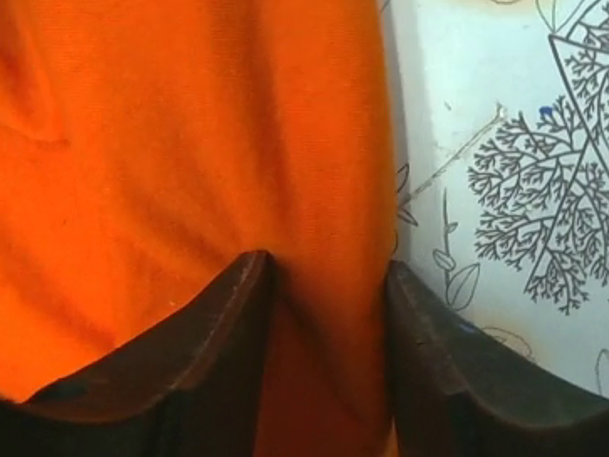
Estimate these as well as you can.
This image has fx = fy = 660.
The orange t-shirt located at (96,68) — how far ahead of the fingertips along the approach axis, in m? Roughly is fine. About 0.04 metres.
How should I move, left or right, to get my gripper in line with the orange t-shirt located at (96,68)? Left.
